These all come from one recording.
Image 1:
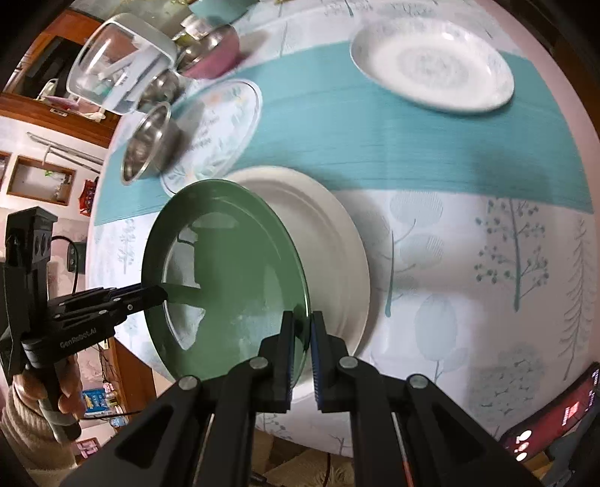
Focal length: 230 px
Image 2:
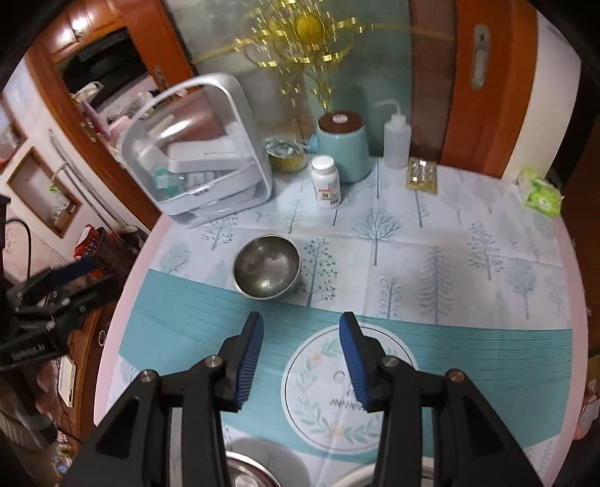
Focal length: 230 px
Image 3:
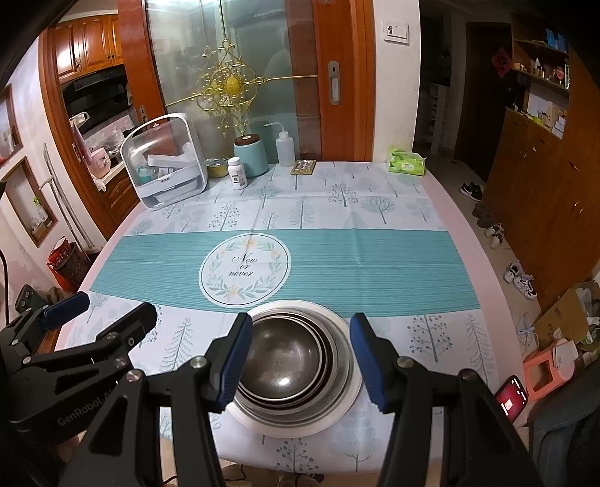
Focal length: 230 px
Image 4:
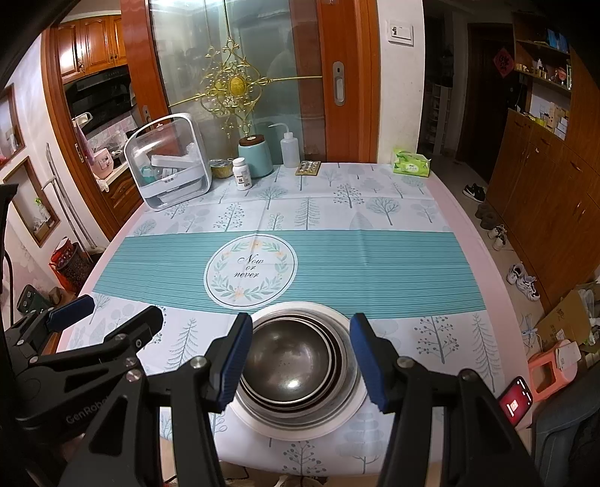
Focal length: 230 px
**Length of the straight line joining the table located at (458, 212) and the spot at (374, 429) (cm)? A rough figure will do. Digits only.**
59

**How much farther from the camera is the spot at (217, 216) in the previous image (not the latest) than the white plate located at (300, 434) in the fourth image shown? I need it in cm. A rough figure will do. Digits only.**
36

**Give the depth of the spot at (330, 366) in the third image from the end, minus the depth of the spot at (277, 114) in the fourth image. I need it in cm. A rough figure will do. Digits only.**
-40

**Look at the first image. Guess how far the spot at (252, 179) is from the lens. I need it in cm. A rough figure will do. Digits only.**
20

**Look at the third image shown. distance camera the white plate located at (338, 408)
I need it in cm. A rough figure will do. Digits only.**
26

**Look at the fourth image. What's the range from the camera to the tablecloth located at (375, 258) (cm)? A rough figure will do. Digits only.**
46

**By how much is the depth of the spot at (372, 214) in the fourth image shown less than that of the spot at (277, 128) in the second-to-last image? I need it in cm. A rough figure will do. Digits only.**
15

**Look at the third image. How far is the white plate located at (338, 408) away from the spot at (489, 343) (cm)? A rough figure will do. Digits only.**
30

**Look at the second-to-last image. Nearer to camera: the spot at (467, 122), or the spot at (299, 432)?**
spot at (299, 432)

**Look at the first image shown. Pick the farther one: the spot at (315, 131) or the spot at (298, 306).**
spot at (315, 131)

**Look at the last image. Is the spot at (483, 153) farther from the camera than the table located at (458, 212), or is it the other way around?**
spot at (483, 153)

